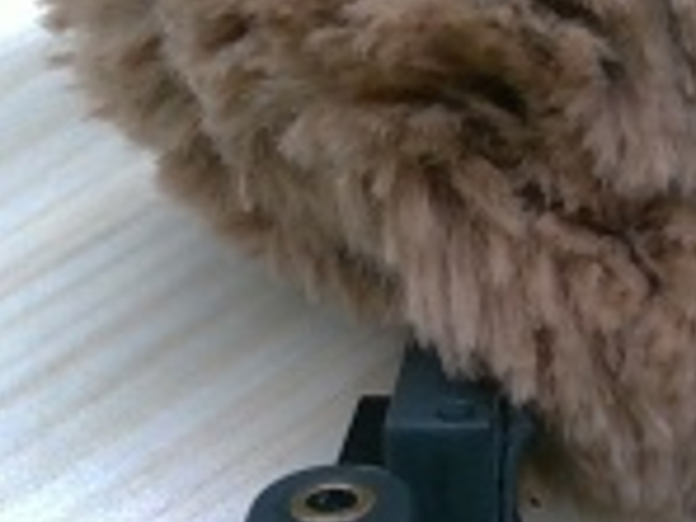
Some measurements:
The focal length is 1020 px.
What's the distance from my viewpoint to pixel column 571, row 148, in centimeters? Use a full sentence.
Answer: In camera coordinates, pixel column 571, row 148 has a depth of 7.6 centimeters.
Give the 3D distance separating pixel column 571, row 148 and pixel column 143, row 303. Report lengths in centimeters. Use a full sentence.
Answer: The direct distance between pixel column 571, row 148 and pixel column 143, row 303 works out to 9.9 centimeters.
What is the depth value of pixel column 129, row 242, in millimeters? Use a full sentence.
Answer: The z-distance from the camera to pixel column 129, row 242 is 172 millimeters.
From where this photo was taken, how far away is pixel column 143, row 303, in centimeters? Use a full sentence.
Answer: Pixel column 143, row 303 is at a depth of 16.2 centimeters.
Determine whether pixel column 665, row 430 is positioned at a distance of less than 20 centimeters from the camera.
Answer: yes
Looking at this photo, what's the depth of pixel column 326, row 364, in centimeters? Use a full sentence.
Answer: Pixel column 326, row 364 lies at roughly 15.0 centimeters from the camera.
